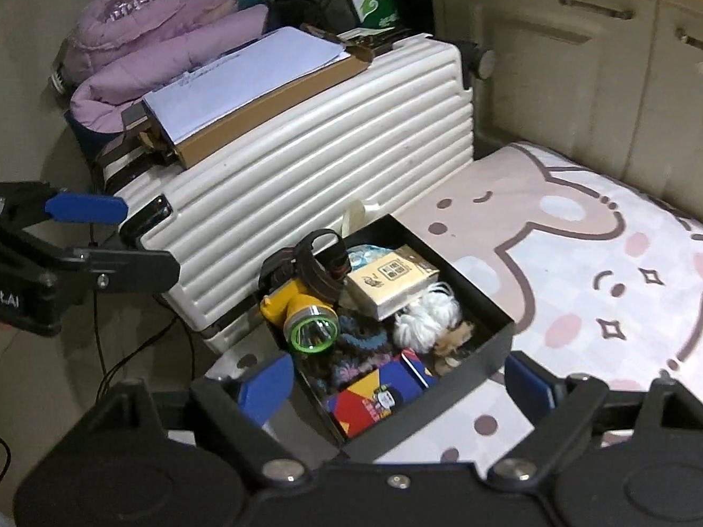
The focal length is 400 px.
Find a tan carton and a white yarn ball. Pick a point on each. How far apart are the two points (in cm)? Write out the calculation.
Tan carton: pixel (391, 282), depth ≈ 36.8 cm
White yarn ball: pixel (428, 316), depth ≈ 36.8 cm
Gap in the image plane ≈ 4.8 cm
Depth gap = 36.8 - 36.8 = 0.0 cm
Straight-line distance = √(gap in the image plane² + depth gap²) = √(4.8² + 0.0²) = 4.8 cm
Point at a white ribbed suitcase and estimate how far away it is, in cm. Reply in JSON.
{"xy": [314, 178], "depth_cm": 42.1}
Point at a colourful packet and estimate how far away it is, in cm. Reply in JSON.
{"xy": [378, 396], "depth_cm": 33.4}
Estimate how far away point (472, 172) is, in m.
0.584
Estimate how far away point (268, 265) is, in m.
0.388
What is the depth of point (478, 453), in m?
0.310
